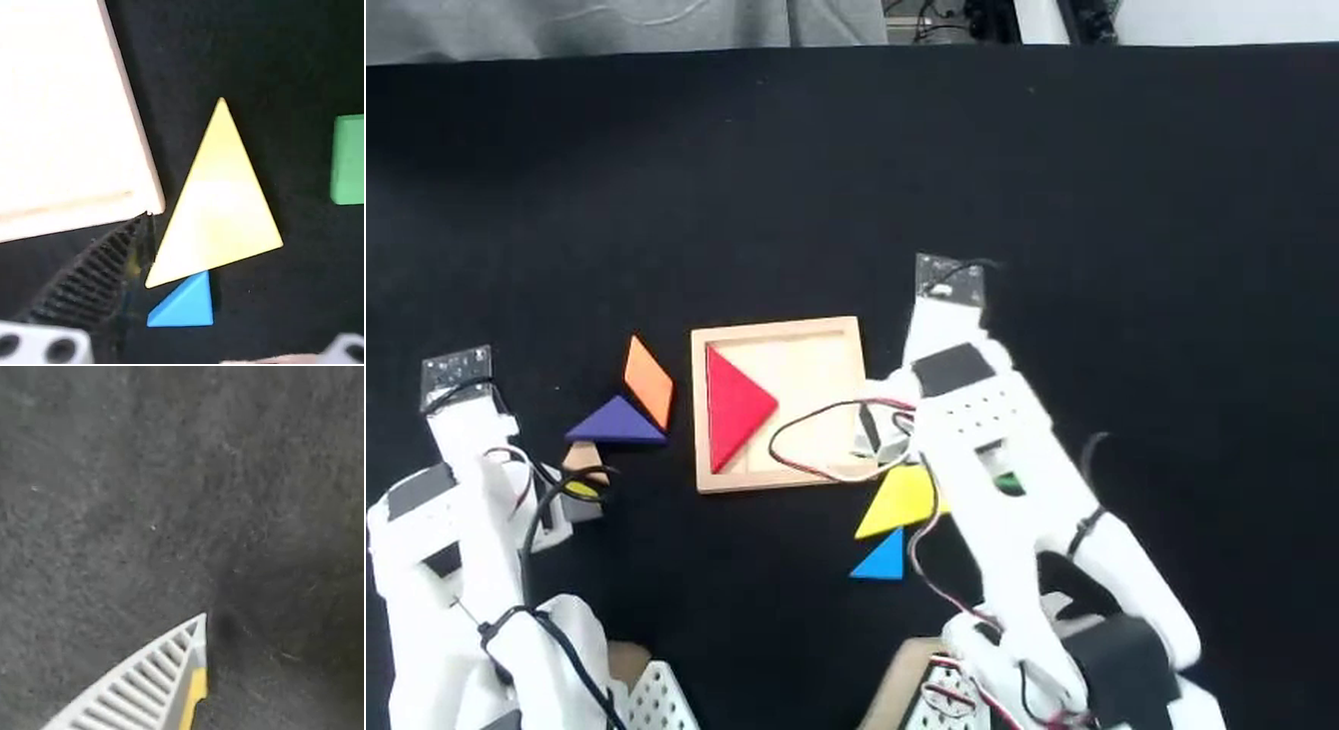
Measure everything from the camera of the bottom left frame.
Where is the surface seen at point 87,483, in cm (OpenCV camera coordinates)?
(-2.2, -1.5, 12.7)

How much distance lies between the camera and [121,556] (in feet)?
0.428

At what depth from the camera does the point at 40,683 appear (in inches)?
5.67

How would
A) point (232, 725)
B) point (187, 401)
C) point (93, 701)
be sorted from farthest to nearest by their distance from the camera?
point (232, 725), point (187, 401), point (93, 701)

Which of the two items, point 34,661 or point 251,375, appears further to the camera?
point 34,661

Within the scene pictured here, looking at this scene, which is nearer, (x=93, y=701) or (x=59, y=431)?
(x=93, y=701)

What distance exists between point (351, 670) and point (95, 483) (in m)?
0.081

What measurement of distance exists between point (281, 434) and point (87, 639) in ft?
0.238

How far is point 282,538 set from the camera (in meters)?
0.123

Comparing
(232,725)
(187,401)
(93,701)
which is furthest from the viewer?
(232,725)

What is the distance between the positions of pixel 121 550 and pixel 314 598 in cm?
5.0

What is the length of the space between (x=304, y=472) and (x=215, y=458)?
21 mm

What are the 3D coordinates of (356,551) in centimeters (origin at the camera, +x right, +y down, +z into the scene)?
(4.3, 0.1, 12.0)

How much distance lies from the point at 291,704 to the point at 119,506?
0.227 feet

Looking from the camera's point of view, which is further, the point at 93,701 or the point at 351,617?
the point at 351,617

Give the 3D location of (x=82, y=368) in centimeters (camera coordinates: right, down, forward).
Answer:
(-2.2, -4.0, 11.9)

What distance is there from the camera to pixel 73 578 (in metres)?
0.134

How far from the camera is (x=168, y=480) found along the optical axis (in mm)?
123

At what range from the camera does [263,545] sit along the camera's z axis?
12.4 cm

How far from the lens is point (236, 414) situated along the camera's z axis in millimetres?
116

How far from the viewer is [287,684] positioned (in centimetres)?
13.3

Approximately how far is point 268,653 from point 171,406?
0.067 meters

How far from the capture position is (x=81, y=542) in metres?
0.131
